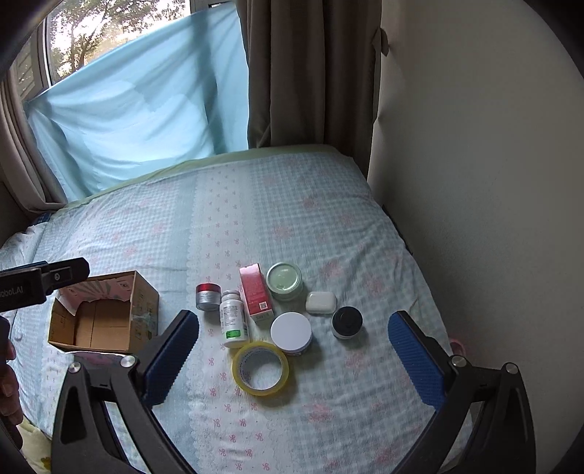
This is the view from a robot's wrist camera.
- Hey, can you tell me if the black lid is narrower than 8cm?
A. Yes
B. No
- A. Yes
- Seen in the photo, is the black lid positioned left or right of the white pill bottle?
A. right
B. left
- A. right
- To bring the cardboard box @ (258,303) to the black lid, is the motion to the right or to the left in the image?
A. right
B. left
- A. right
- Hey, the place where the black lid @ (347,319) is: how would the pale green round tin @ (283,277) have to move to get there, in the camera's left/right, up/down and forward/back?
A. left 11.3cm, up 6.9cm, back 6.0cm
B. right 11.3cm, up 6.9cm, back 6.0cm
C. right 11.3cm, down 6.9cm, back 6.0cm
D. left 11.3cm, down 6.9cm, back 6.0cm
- C. right 11.3cm, down 6.9cm, back 6.0cm
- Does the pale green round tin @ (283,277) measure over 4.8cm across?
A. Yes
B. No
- A. Yes
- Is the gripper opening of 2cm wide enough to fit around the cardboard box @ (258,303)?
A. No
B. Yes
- A. No
